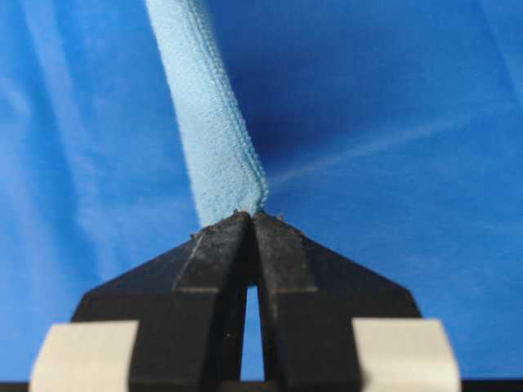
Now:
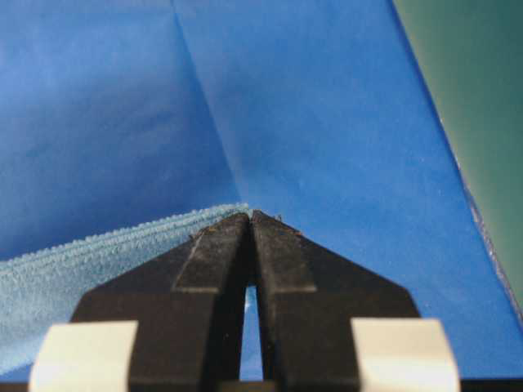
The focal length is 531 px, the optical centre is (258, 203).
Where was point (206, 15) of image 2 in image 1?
out of view
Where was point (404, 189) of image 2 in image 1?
out of view
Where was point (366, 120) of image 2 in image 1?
out of view
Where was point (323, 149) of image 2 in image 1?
out of view
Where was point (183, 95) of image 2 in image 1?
out of view
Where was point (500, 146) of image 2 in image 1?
out of view
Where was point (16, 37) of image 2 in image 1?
out of view
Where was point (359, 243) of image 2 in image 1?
out of view
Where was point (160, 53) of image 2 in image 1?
out of view
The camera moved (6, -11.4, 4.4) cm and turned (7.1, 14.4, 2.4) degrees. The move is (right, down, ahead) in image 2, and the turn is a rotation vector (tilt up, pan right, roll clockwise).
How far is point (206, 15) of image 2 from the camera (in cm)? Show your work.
In image 1: out of view, so can't triangulate
Estimated depth ≈ 35.0 cm
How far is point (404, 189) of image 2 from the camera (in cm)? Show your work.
In image 1: out of view, so can't triangulate
Estimated depth ≈ 34.8 cm
